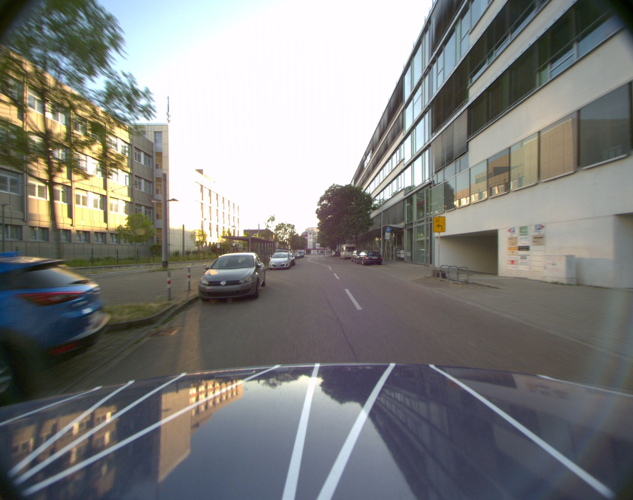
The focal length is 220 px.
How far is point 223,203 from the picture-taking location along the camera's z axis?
70.7m

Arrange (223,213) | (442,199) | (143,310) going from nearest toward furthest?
(143,310) < (442,199) < (223,213)

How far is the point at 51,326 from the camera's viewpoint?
2434mm

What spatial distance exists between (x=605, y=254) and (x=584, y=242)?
0.71m

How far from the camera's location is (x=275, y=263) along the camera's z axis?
18.6 m

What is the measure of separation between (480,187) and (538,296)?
27.2ft

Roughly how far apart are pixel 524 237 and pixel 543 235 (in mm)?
876

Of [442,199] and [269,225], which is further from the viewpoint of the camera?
[269,225]

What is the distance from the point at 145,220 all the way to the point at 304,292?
3079 cm

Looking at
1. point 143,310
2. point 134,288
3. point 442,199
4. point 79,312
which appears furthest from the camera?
point 442,199

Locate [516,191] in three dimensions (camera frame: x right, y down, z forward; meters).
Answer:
(9.12, -2.81, 10.19)

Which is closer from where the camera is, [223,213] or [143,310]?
[143,310]

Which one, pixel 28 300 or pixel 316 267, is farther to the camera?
pixel 316 267

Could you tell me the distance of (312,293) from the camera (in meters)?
8.39

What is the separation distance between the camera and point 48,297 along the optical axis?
2.59m

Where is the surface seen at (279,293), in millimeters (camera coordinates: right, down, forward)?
(-1470, 1584, 8659)

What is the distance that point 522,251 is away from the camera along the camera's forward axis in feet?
32.9

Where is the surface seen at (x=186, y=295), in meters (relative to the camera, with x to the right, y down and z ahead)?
(-4.68, 1.51, 7.91)

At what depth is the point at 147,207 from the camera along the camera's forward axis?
4010cm

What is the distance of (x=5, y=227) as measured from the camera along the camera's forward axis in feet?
70.8

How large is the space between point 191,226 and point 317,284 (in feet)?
150

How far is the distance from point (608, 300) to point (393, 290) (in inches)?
220

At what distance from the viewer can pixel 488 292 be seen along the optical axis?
7.37m
